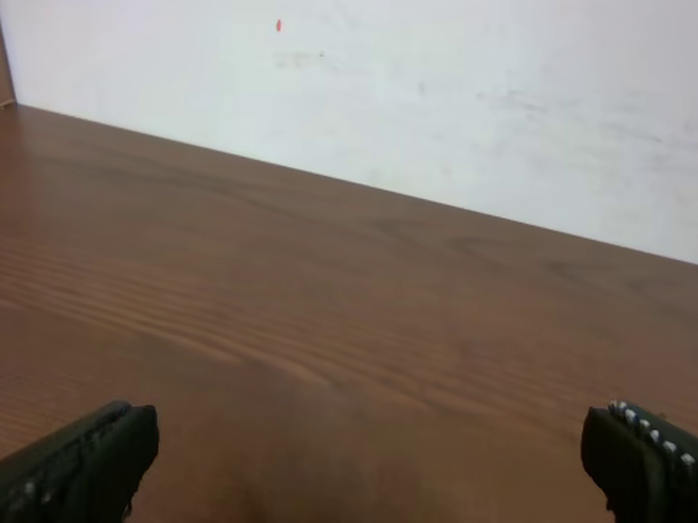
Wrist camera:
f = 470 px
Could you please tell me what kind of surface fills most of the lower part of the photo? A brown wood-grain surface
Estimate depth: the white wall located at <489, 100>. 52.6 cm
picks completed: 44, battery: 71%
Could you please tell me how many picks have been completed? 44 picks
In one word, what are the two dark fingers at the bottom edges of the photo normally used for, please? Gripping
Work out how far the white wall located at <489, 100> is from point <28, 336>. 48.2 cm
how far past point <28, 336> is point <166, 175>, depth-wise 22.3 cm
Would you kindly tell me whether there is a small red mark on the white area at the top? Yes, there is a small red mark on it.
